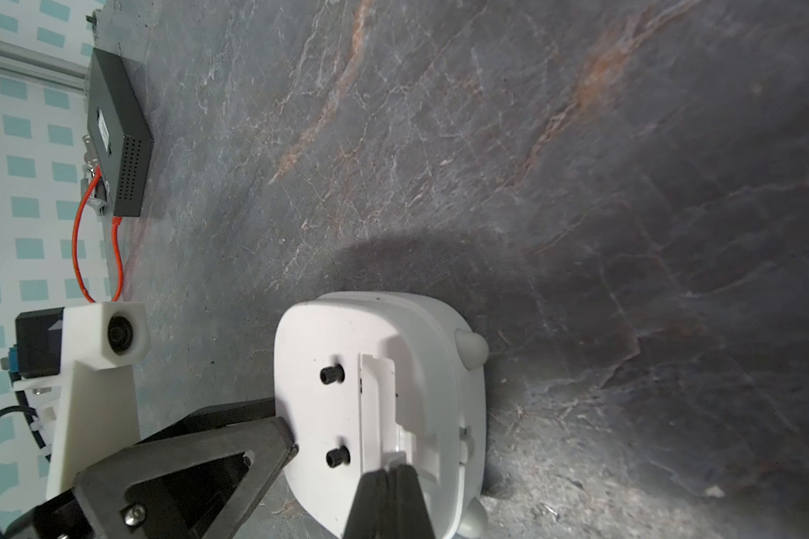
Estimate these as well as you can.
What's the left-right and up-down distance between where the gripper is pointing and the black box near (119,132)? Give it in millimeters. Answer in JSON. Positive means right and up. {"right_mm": -278, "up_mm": 65}
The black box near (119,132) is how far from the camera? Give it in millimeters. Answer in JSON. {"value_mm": 366}
